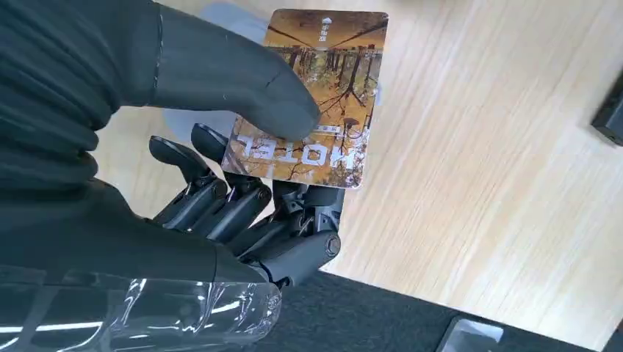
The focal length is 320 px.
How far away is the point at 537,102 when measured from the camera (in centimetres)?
28.0

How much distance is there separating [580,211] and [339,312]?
1.01m

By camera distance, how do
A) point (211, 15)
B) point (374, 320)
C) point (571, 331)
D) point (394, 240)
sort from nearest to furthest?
point (211, 15) → point (394, 240) → point (571, 331) → point (374, 320)

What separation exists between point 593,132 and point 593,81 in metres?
0.05

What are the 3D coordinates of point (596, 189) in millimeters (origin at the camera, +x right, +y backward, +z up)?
(302, -334, -12)

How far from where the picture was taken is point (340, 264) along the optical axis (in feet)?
0.90

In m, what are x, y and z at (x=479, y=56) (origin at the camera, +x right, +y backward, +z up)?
(0.132, -0.250, 0.097)

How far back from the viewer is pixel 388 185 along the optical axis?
0.859 feet

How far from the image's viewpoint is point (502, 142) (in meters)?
0.28

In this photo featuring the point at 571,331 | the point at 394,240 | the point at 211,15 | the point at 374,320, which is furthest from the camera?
the point at 374,320

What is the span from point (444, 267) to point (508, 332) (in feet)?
4.79

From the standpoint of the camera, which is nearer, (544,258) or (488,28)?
(488,28)

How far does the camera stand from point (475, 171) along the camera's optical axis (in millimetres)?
282

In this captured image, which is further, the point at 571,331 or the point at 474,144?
the point at 571,331

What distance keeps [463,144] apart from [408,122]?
2.34 inches

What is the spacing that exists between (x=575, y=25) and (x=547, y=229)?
197 millimetres

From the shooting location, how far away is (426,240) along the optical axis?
290 mm

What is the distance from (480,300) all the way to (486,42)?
0.25 meters

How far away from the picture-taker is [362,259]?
27.9 centimetres

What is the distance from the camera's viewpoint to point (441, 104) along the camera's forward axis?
253 mm

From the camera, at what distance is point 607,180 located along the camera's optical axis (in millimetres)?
335

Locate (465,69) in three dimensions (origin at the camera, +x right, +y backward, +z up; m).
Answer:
(0.121, -0.249, 0.086)

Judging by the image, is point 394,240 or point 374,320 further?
point 374,320
